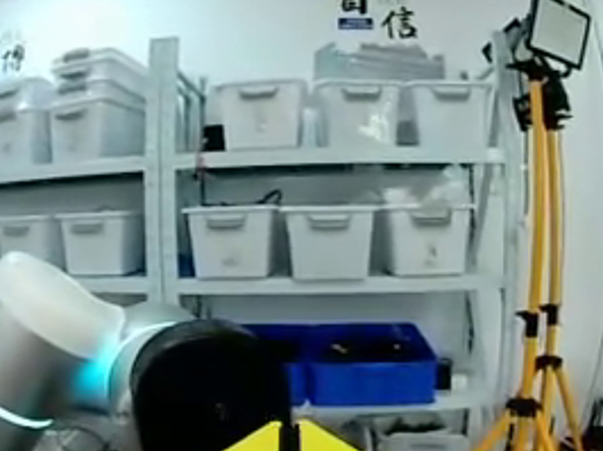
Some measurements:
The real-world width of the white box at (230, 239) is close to 261 mm.
